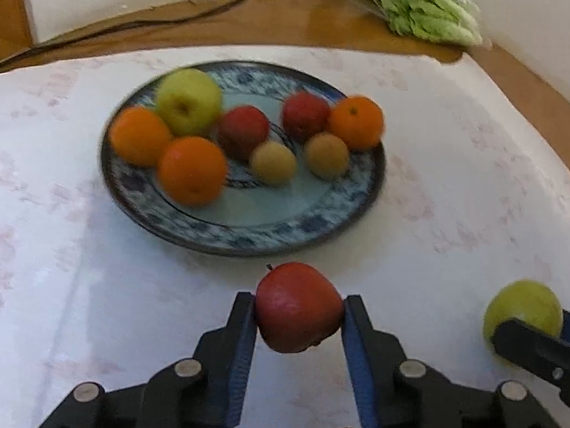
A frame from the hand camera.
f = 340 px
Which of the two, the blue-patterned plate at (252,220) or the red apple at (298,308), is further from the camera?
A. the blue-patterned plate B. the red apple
A
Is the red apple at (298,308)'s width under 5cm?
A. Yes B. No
A
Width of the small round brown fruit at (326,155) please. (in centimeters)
2.5cm.
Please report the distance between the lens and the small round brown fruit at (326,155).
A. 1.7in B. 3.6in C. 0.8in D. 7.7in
D
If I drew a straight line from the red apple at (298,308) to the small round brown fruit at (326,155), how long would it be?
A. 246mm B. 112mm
B
